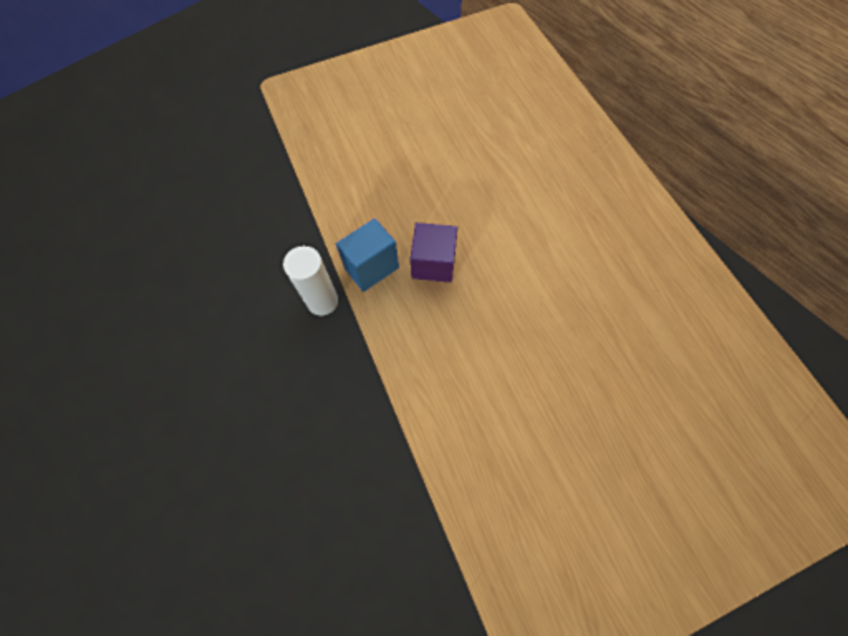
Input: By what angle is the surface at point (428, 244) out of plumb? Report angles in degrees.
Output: 90 degrees
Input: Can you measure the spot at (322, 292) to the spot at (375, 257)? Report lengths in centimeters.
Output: 5.5cm
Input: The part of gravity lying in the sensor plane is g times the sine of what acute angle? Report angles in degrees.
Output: 22 degrees
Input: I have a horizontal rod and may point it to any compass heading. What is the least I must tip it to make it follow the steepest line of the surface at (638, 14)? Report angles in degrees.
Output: 90 degrees
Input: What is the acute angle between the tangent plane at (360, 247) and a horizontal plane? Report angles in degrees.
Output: 0 degrees
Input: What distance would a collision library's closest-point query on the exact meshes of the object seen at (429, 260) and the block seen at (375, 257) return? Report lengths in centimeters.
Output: 1.3cm
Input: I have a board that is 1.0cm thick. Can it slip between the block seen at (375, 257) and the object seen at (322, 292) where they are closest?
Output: yes
